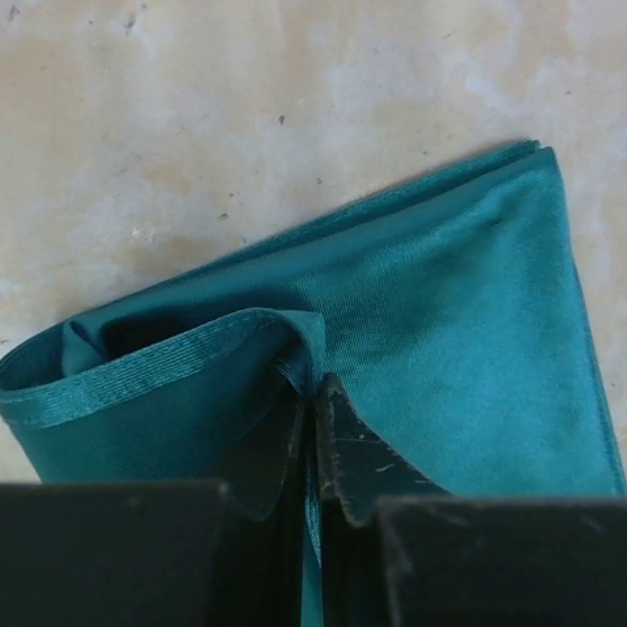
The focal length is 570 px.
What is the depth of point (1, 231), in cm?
14.0
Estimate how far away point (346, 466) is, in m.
0.09
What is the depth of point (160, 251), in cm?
14.7
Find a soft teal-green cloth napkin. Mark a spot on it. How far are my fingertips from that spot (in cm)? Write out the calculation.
Where the fingertips would meet: pixel (313, 387), depth: about 14.9 cm
Soft teal-green cloth napkin: pixel (409, 294), depth: about 15.6 cm
Ahead = object depth - fingertip depth = 15.6 - 14.9 = 0.7 cm
Right of the fingertips: about 2.6 cm
Down from the fingertips: about -2.5 cm
Total distance = sqrt(ahead^2 + right^2 + down^2) = sqrt(0.7^2 + 2.6^2 + (-2.5)^2) = 3.7 cm
